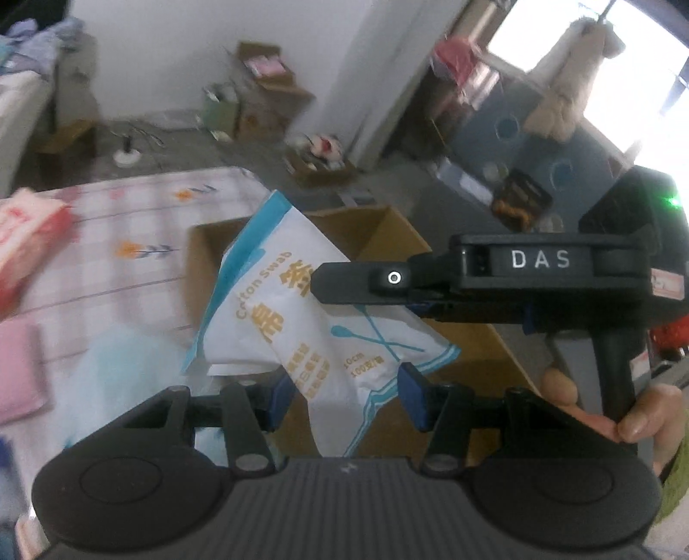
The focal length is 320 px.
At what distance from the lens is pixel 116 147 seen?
3.462 feet

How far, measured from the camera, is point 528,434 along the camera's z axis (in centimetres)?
6.3

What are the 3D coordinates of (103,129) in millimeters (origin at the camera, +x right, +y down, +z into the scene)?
(-1214, -818, 1097)

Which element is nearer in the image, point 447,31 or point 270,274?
point 270,274

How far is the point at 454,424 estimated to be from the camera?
7.4 cm

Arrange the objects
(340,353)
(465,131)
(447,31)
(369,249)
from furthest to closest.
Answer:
1. (465,131)
2. (447,31)
3. (369,249)
4. (340,353)

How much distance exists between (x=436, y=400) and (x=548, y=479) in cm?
5.4

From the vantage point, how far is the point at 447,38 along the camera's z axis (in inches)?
67.72

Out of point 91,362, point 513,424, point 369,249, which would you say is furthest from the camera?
point 369,249

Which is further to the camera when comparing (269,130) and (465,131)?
(465,131)

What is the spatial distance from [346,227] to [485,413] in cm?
33.4

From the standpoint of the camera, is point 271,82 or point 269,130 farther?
point 269,130

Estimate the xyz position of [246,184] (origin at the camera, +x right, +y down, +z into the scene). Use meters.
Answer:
(-0.170, -0.184, 0.508)

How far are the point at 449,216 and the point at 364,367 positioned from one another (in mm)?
1126

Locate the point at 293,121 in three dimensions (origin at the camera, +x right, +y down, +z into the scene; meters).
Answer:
(-0.280, -0.897, 1.495)

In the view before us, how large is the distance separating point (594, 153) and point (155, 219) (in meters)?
2.141

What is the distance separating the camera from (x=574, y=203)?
1574 mm

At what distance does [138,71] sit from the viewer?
1.056 m

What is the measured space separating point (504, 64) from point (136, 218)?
2389 millimetres

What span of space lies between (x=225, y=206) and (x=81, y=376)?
34.4cm

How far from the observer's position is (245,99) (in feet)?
4.276

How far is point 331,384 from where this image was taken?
5.38 inches

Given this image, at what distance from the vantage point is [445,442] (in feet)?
0.215
